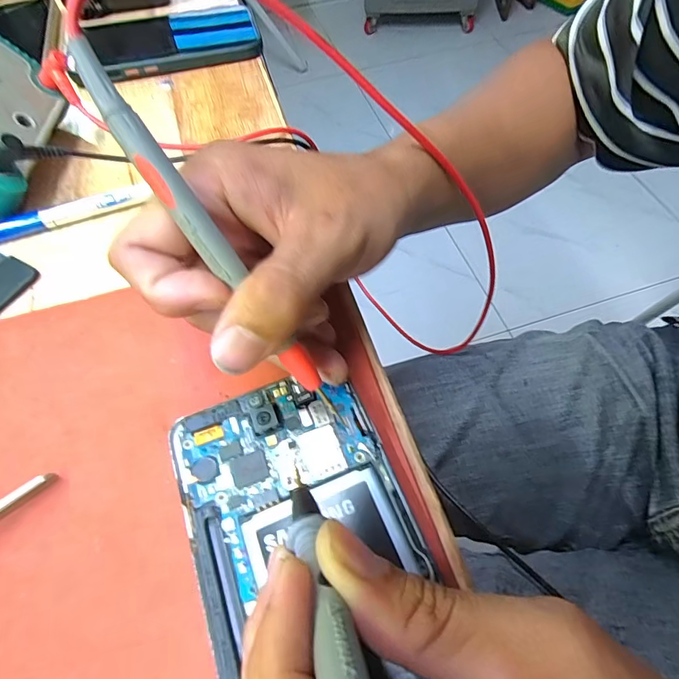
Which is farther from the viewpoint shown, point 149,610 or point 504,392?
point 504,392

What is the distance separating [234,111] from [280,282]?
23.8 centimetres

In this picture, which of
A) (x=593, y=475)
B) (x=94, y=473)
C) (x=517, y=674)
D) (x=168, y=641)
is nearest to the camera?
(x=517, y=674)

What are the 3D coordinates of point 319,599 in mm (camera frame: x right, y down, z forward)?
(-5, 60, 100)

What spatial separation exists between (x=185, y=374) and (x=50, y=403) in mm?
60

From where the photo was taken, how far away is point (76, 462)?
0.583ft

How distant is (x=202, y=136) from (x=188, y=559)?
10.45 inches

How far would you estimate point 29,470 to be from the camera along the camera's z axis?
0.176m

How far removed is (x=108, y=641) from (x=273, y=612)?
0.090 meters

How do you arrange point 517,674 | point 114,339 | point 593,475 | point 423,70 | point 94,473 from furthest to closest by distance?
point 423,70 > point 593,475 > point 114,339 > point 94,473 > point 517,674

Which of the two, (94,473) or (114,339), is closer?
(94,473)

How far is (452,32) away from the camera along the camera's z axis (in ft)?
5.789

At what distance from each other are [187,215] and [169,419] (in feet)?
0.298

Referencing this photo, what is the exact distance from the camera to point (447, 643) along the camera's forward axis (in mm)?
97

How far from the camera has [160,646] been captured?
0.144m

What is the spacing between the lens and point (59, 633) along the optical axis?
0.481 ft

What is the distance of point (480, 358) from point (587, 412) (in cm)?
8.6

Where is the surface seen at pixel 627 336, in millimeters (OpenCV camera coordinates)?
(245, -2, 369)

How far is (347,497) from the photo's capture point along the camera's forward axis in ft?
0.518

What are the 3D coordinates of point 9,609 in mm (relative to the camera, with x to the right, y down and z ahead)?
(-115, 94, 151)

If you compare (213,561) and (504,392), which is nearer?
(213,561)

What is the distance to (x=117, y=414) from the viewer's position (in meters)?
0.189

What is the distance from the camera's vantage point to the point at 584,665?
0.091 metres
